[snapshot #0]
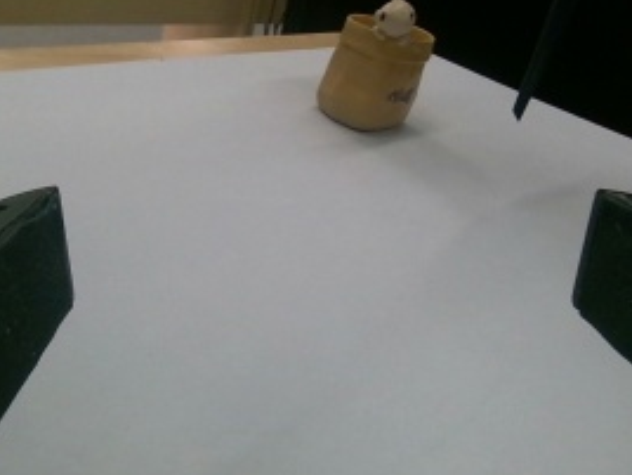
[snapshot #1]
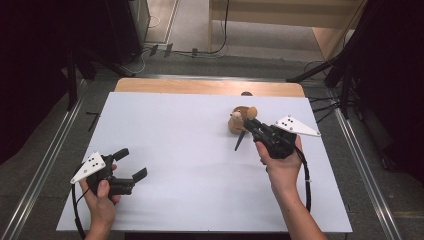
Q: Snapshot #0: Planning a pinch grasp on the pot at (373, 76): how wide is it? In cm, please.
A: 7.5
